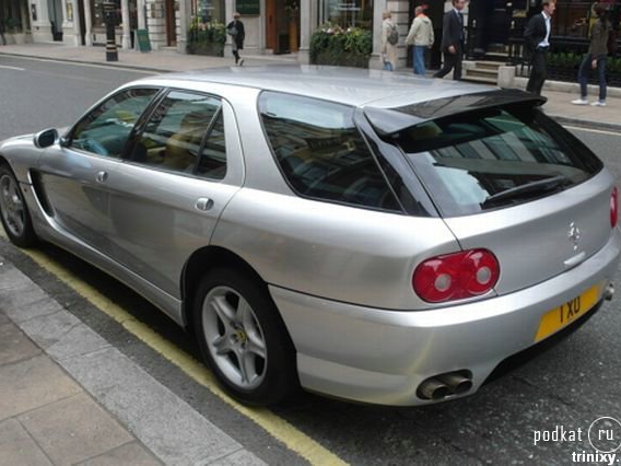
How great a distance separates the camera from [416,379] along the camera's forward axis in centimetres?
270

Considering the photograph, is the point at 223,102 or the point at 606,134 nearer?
the point at 223,102

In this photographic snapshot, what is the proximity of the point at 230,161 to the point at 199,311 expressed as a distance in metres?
0.76

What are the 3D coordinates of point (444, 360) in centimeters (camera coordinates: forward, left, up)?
(267, -51, -49)

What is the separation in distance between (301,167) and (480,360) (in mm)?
1124

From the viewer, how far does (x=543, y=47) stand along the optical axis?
43.8 feet

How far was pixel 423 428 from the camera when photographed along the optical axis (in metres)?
3.20

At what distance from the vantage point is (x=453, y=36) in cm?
1476

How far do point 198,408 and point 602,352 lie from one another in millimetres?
2220

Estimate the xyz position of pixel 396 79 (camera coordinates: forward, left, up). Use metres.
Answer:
(3.80, -0.47, 0.83)

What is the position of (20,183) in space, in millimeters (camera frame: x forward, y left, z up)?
(5193, 2158, 370)

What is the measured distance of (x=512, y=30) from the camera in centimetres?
1793

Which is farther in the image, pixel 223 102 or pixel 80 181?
pixel 80 181

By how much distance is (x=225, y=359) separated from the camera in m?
3.47

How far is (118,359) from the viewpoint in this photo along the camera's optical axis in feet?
12.1

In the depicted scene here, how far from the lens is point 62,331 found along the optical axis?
4.05 meters

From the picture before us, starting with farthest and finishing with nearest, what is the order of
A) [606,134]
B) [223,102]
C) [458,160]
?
[606,134]
[223,102]
[458,160]

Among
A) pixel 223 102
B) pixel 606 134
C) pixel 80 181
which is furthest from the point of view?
pixel 606 134

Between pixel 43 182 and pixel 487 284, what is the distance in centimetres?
342

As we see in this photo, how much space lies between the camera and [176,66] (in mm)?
23573

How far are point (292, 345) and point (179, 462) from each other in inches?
26.3

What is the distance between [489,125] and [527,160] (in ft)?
0.80

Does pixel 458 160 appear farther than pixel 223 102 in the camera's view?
No
